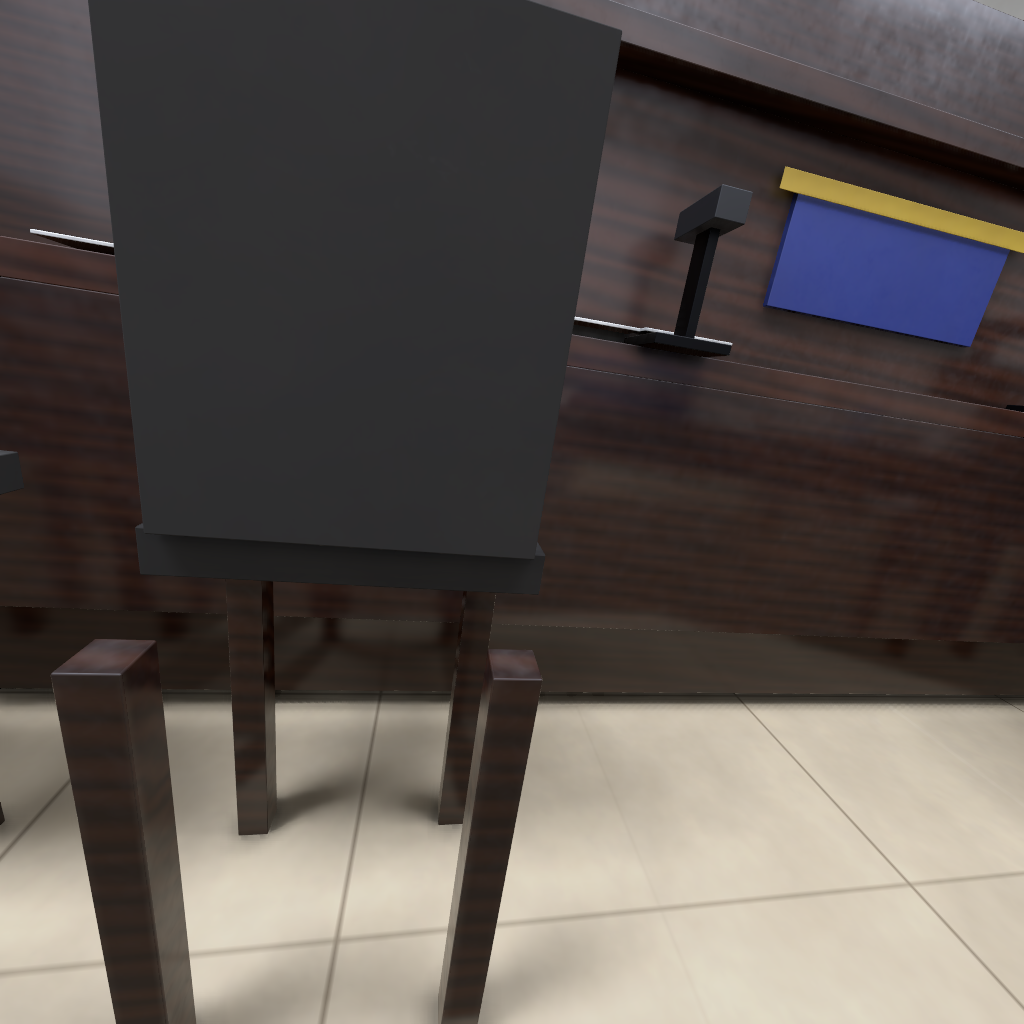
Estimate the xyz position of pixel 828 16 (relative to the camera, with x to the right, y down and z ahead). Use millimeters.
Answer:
(1070, -1675, 1476)

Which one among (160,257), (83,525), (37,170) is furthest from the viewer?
(37,170)

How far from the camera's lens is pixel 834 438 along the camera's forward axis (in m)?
1.03

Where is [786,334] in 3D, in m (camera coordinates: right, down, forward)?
(0.655, -0.423, 1.041)

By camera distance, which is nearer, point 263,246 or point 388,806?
point 263,246

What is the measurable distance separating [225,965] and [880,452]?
159.5cm

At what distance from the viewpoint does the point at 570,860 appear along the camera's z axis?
0.83 meters

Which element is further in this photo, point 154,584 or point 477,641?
point 154,584

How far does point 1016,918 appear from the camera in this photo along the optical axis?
84.8cm

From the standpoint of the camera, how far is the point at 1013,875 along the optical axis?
0.93 meters

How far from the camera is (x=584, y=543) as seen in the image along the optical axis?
1.01m

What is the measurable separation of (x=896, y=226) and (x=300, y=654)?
5.595 ft

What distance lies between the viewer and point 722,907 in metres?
0.79

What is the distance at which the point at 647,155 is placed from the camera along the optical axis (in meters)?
0.88

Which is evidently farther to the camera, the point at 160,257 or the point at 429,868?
the point at 429,868

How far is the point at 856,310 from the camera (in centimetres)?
103.5

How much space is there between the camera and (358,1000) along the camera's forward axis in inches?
24.09

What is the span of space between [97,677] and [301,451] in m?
0.26

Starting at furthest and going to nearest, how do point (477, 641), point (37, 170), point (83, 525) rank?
point (37, 170)
point (83, 525)
point (477, 641)

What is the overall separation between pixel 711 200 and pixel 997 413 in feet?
3.16

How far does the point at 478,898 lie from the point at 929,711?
5.710ft

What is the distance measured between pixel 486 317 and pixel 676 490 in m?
0.70

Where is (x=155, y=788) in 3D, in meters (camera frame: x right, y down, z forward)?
(-0.346, 0.268, 0.424)
